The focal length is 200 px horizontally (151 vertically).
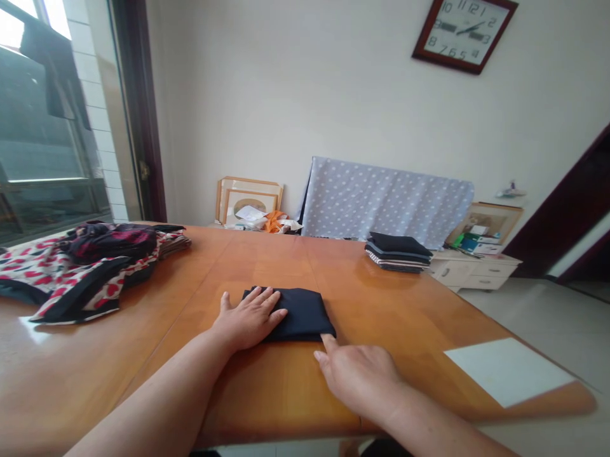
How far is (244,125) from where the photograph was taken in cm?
149.2

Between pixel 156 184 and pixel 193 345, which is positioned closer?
pixel 193 345

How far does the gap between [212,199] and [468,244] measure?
240.2 cm

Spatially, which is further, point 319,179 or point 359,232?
point 359,232

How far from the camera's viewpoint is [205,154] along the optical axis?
1556mm

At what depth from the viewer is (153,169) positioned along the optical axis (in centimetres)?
126.3

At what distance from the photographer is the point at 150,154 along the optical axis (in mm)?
1209

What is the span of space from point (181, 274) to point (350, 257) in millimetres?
576

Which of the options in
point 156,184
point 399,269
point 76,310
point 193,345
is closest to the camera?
point 193,345

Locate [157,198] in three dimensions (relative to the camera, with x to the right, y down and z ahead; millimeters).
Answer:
(-986, -266, 1349)

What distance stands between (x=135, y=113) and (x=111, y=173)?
1.633 ft

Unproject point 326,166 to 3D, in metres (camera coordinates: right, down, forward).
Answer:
(0.139, -0.535, 1.348)

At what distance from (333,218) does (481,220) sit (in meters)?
2.169

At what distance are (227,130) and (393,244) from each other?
156.3 centimetres

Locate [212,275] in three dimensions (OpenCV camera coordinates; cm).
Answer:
(-25.2, 16.9, 54.0)

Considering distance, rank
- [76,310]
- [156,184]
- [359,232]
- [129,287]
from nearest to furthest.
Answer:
[76,310] < [129,287] < [156,184] < [359,232]

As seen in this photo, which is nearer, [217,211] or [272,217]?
[272,217]

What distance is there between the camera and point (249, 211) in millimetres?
1573

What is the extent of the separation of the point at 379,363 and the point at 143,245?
1.971 feet

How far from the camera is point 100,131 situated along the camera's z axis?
3.695 ft

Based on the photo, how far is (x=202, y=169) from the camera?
1.603 metres

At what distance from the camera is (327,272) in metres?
0.650

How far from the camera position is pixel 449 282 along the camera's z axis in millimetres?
1867
